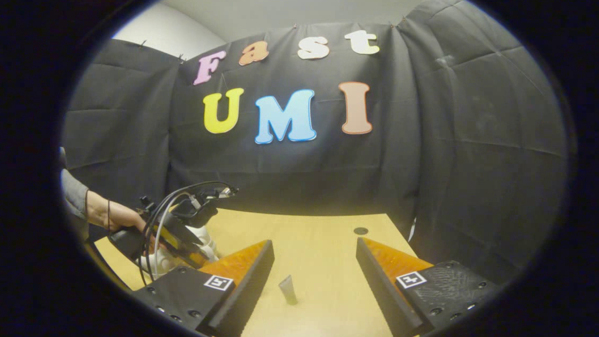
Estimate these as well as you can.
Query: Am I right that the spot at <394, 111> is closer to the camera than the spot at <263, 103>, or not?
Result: Yes.
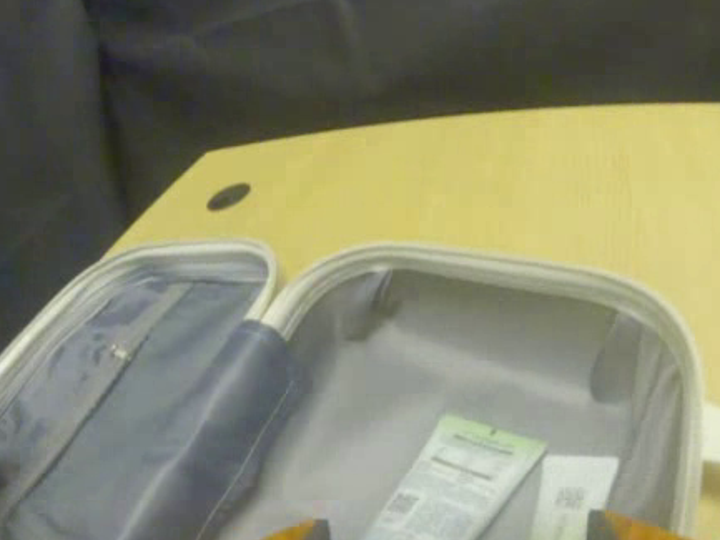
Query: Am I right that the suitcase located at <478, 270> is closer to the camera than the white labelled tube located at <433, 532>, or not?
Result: No.
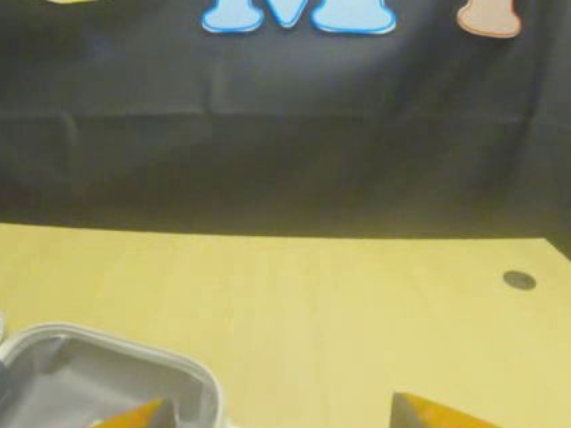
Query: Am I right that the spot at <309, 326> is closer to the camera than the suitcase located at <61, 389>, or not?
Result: No.
